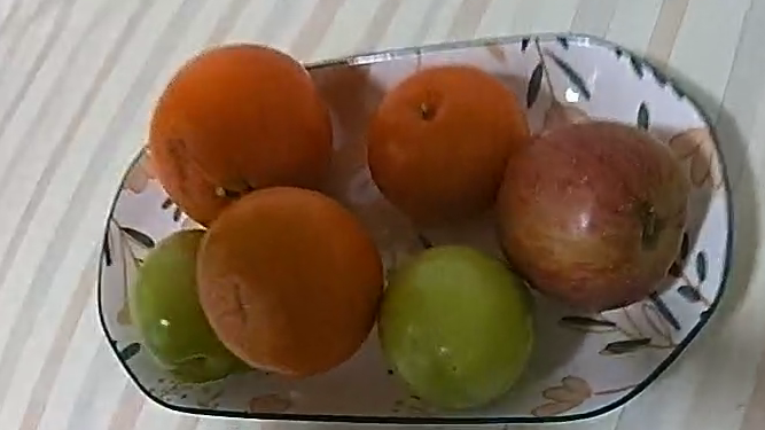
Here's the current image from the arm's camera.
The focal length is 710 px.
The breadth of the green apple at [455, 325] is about 1.9 in.
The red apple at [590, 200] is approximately 2.4 in in width.
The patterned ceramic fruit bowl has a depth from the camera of 9.8 in.
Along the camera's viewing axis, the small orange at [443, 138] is 9.8 in out.
